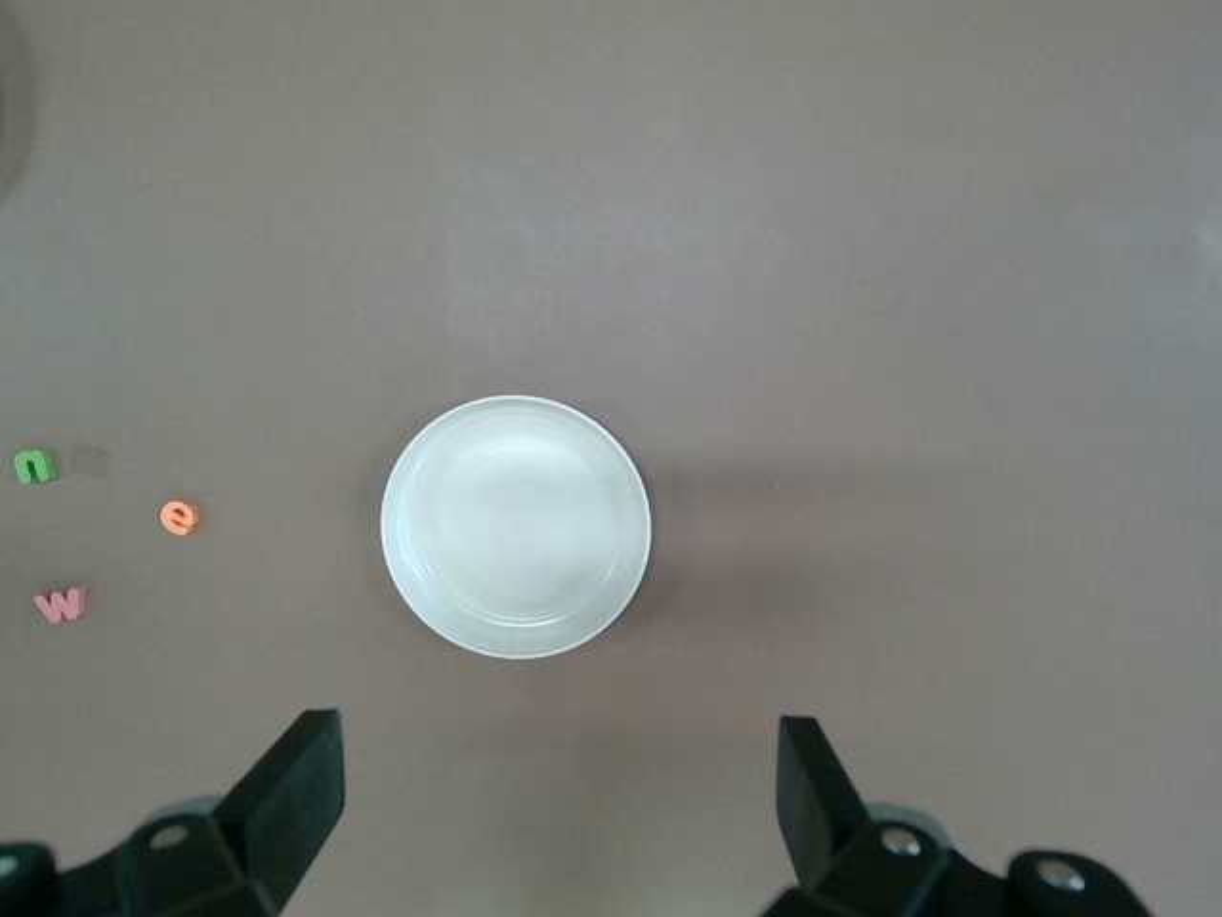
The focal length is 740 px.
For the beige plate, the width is 20.0 cm.
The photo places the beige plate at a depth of 56.2 cm.
